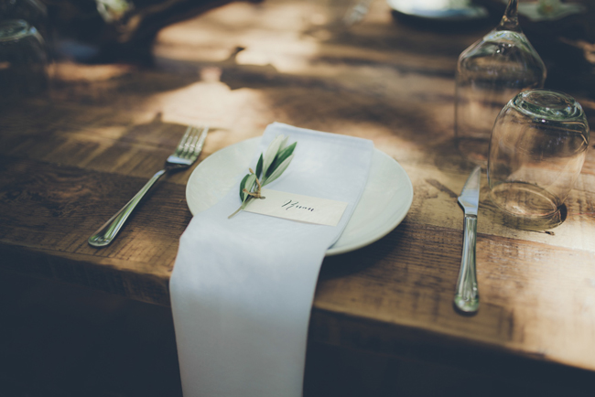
Question: which is larger the white ceramic plate at x=363, y=219 or the upturned drinking glass at x=535, y=155
Answer: white ceramic plate

Question: Which is further off, the silver fork or the silver knife?
Answer: silver fork

Question: Set the gripper width for the upturned drinking glass at x=535, y=155: how wide is it (m)? Just the number.
Answer: 0.086

Question: Straight-line distance, the upturned drinking glass at x=535, y=155 to the silver knife at x=469, y=245 (m)? Just the number.
Answer: 0.118

Question: Need to know how long the small place card is before moving on. Answer in m. Just the number.
Answer: 0.081

